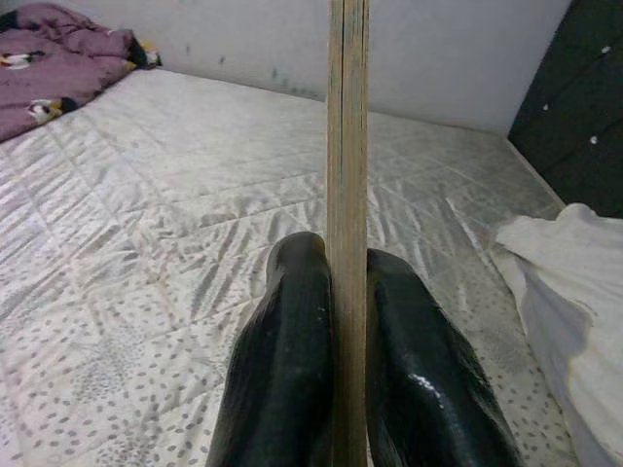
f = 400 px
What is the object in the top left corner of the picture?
A crumpled purple blanket

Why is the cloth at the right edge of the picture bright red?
The cloth at the right edge is white, not bright red.

Need depth of the crumpled purple blanket located at <57, 49> from the camera. Give it in cm. Use a full sentence.
The distance between the camera and the crumpled purple blanket located at <57, 49> comes out to 123.7cm.

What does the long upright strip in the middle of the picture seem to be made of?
It seems to be made of wood.

How far off is point <92, 198> from whoever took this picture in cm? Tell me briefly.
From the lens, point <92, 198> is about 72.8cm away.

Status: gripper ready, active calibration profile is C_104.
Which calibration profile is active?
C_104

